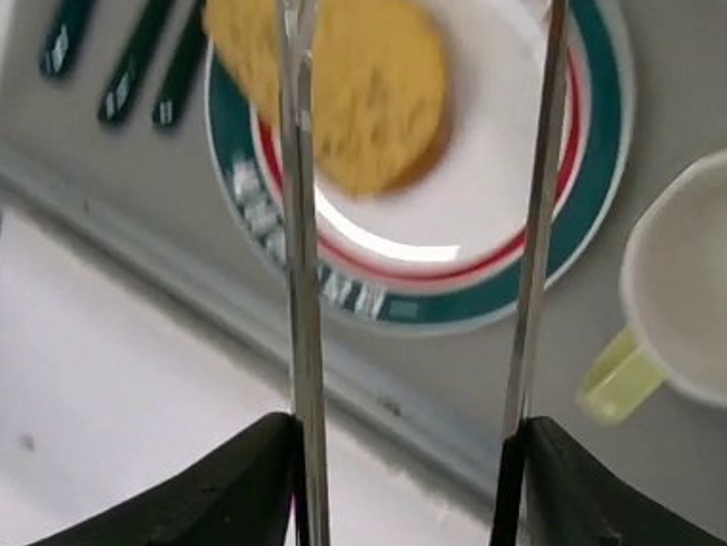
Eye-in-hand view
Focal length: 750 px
For this image, is the camera closer to point (642,499) or not, when compared with point (31,84)? True or false?
=> true
Okay, point (197,503) versus point (168,371): which one's closer to the camera?
=> point (197,503)
Verify: point (405,14) has smaller depth from the camera than point (94,449). True or false?
=> true
what is distance of point (540,281) to the camera
=> 0.339 meters
